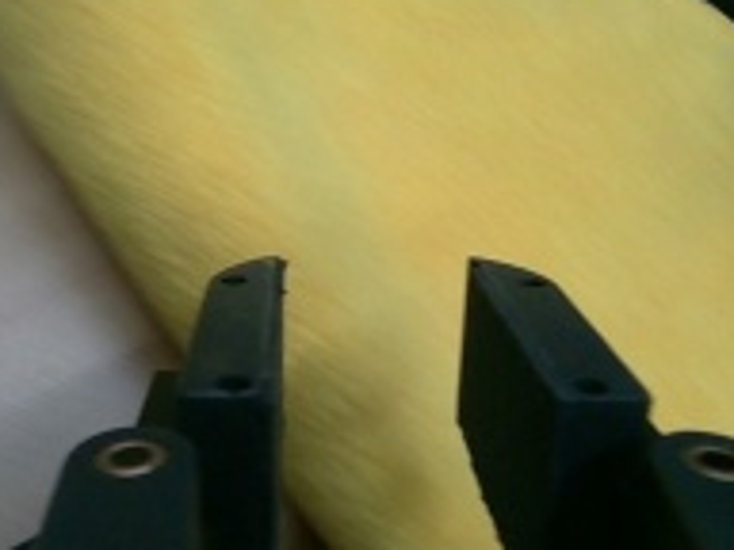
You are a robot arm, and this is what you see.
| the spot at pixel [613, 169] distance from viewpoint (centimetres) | 19.1 |
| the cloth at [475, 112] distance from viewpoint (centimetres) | 18.3 |
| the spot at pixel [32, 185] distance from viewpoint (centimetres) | 14.3 |
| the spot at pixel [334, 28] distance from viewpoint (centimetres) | 17.8 |
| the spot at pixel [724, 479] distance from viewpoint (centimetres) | 6.8 |
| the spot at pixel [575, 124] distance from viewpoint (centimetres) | 19.5 |
